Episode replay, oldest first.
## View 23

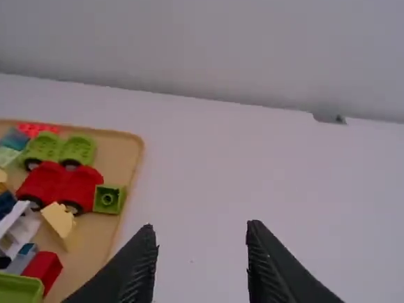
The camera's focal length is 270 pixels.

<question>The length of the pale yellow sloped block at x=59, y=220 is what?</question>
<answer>approx. 0.05 m</answer>
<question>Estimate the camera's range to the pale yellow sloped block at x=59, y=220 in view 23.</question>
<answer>approx. 0.30 m</answer>
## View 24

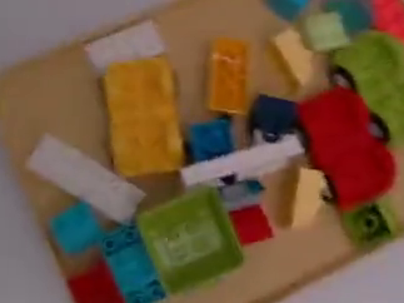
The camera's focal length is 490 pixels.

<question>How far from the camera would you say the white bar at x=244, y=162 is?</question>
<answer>approx. 0.38 m</answer>
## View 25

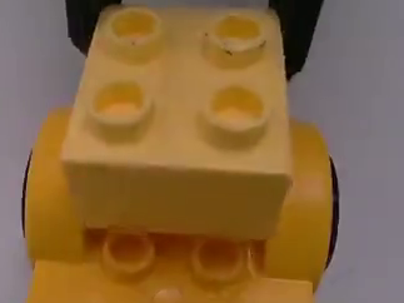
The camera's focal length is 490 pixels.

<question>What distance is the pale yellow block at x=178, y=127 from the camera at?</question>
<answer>approx. 0.07 m</answer>
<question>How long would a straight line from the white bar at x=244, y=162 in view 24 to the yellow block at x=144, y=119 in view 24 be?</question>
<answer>approx. 0.09 m</answer>
